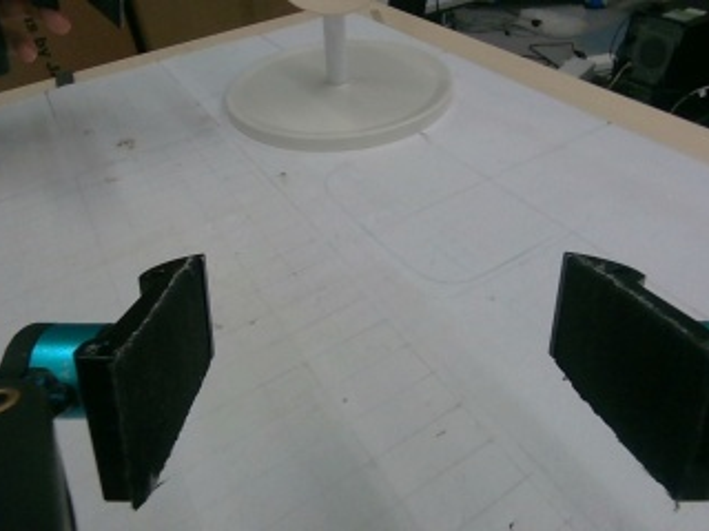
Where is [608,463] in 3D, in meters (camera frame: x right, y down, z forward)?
(0.098, 0.077, 0.191)

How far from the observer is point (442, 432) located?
20.3cm

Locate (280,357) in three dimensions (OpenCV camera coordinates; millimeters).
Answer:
(-37, 45, 235)

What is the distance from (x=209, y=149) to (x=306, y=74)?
0.460 ft

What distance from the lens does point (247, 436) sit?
8.06 inches

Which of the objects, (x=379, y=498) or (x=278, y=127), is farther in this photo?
(x=278, y=127)

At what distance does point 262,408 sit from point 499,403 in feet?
0.342

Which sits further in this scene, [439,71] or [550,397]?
[439,71]

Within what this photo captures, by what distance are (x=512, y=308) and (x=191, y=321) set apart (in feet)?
0.639

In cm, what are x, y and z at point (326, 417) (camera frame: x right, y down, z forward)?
(-1.2, 6.6, 21.0)

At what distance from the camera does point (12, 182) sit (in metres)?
0.369

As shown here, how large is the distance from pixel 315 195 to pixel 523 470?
21.2cm

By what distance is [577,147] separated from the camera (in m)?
0.360

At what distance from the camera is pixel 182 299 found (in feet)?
0.292

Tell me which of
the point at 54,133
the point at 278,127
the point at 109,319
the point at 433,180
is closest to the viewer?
the point at 109,319

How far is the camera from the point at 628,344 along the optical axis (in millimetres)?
80

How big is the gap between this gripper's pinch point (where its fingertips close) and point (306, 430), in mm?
116

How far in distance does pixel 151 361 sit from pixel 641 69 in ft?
5.666

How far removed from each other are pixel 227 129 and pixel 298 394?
10.83 inches

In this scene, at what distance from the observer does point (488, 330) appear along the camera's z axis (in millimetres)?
241

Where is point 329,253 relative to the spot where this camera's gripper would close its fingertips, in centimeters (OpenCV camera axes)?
(-1.9, -1.4, 17.6)

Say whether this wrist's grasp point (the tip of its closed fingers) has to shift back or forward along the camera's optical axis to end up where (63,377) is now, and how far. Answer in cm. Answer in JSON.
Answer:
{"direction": "back", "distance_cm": 4.3}

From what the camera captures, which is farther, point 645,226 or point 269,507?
point 645,226

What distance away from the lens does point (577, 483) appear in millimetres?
186

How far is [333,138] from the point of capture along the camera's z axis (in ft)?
1.214

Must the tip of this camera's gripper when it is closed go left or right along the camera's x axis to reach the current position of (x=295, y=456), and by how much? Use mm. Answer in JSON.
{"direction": "left", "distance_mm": 28}

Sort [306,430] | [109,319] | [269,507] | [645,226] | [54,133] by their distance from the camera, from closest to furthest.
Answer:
[269,507], [306,430], [109,319], [645,226], [54,133]
